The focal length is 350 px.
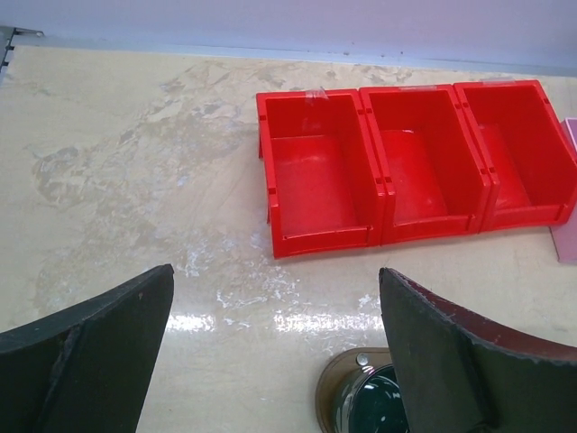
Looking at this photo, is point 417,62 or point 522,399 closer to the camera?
point 522,399

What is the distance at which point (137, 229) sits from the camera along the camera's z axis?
1.325ft

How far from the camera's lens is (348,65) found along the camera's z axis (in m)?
0.531

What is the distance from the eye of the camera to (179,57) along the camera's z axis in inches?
19.92

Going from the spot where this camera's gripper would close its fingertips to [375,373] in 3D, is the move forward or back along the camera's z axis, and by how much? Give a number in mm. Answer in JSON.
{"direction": "forward", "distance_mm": 117}

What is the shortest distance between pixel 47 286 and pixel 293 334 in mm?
268

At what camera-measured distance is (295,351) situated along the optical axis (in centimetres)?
37.1

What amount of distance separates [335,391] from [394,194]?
19.9 centimetres

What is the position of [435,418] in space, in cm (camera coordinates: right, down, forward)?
(3.7, 5.2, 9.1)

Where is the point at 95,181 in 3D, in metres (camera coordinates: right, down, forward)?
(-0.241, -0.045, 0.421)

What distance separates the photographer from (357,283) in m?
0.404

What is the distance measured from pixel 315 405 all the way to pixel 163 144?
0.351 metres

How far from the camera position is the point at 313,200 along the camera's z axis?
435mm

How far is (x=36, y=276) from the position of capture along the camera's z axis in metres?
0.374

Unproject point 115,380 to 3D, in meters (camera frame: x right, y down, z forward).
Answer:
(-0.051, 0.046, 0.100)

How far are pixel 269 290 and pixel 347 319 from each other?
0.093 metres

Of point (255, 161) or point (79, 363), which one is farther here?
point (255, 161)

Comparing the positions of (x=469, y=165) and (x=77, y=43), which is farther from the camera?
(x=77, y=43)

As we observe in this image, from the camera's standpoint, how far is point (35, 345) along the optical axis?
7.0 centimetres

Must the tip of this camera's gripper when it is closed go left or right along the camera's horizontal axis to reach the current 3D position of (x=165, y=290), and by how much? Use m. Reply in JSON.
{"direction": "left", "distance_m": 0.043}

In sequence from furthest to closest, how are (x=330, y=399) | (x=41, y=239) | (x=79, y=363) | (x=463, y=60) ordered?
(x=463, y=60)
(x=41, y=239)
(x=330, y=399)
(x=79, y=363)

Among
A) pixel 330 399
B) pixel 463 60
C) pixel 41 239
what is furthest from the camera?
pixel 463 60

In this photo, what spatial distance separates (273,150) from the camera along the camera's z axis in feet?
1.496

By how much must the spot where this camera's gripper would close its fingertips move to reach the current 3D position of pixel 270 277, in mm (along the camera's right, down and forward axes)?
(-18, 41, 250)

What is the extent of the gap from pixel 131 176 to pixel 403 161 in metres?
0.349

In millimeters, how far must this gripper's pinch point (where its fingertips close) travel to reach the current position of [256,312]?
248
